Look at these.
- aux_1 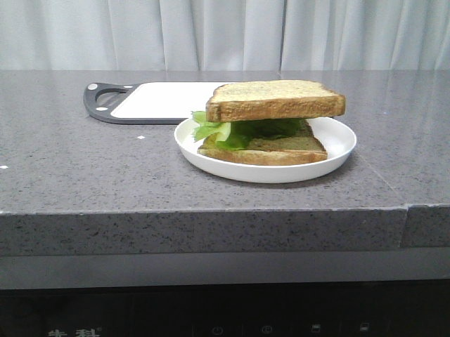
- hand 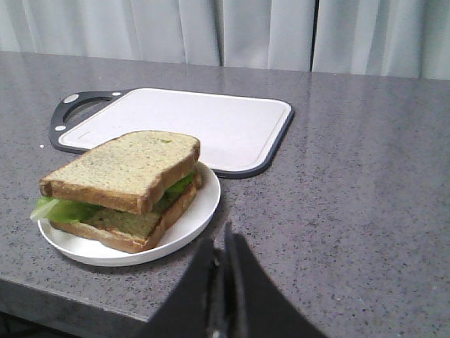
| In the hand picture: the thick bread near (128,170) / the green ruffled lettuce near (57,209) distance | 7.3 cm |
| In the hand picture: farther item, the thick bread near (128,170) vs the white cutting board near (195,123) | The white cutting board |
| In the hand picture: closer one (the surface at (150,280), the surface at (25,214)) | The surface at (150,280) |
